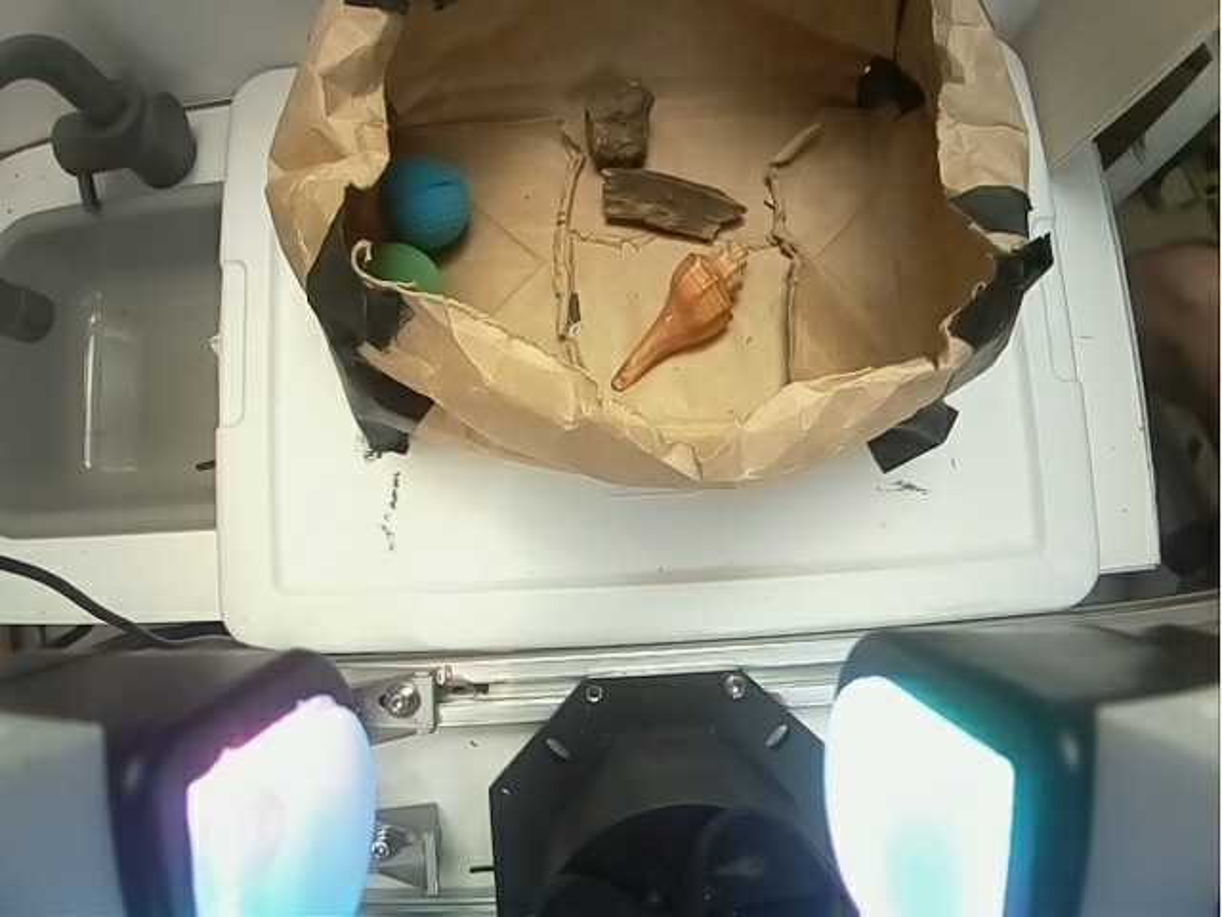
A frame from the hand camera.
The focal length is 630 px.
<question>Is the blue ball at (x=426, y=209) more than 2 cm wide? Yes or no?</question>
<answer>yes</answer>
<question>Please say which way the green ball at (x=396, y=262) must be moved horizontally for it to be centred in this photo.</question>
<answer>right</answer>
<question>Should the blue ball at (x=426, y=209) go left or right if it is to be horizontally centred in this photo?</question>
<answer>right</answer>
